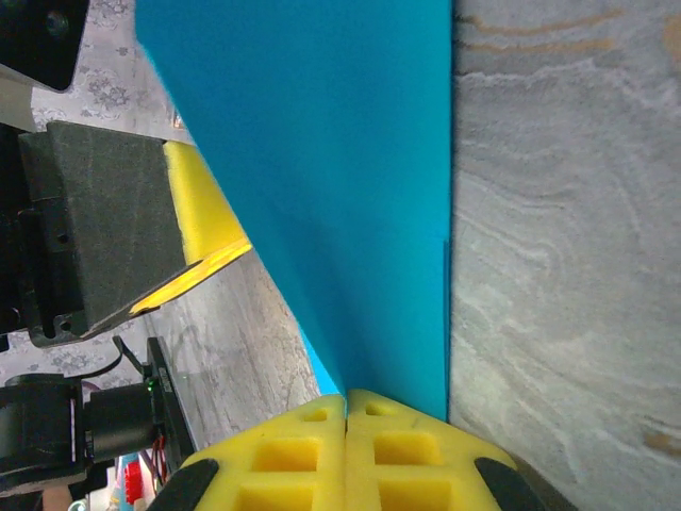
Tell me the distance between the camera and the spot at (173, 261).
11.3 centimeters.

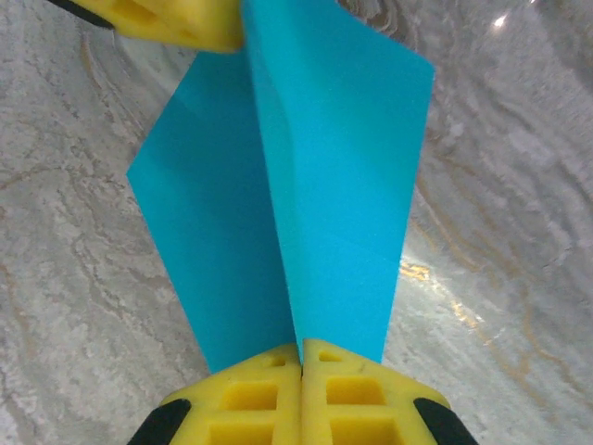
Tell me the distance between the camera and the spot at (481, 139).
15.8 centimeters.

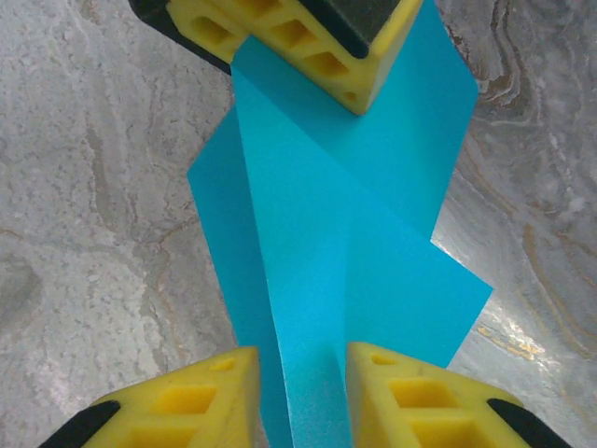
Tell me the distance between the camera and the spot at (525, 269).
14.3 centimeters.

